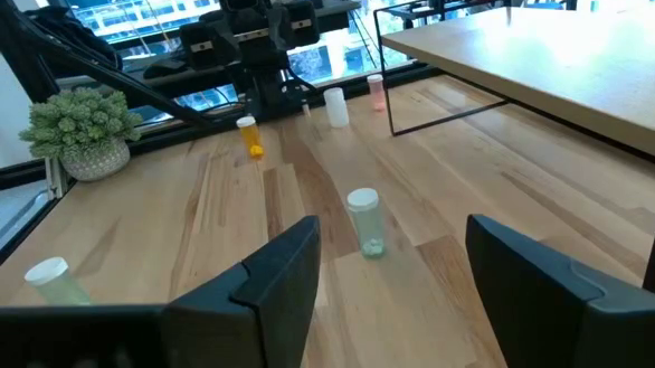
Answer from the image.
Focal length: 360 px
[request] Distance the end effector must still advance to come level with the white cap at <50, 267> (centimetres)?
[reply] 15.1
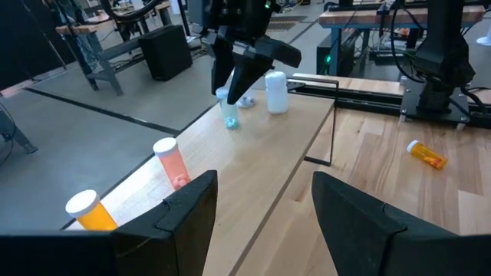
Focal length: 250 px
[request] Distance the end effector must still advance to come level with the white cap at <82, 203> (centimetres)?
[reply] 9.0
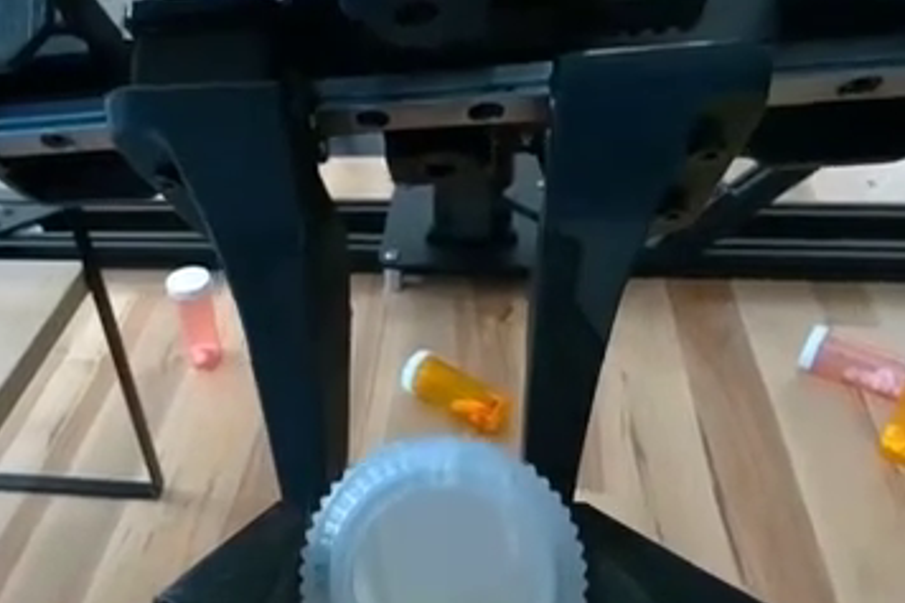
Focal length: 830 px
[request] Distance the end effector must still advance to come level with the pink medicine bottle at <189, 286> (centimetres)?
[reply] 40.3
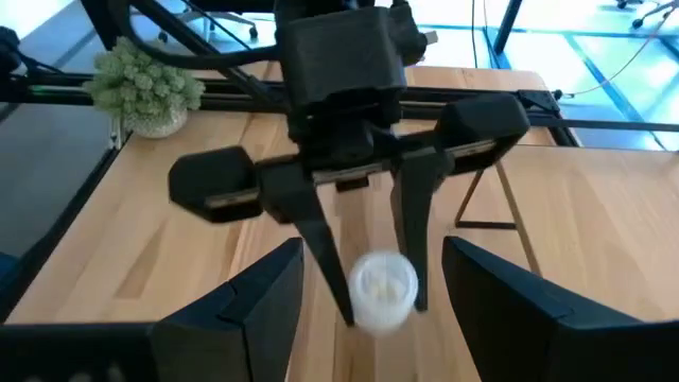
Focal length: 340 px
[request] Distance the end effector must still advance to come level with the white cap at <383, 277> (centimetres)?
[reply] 4.1
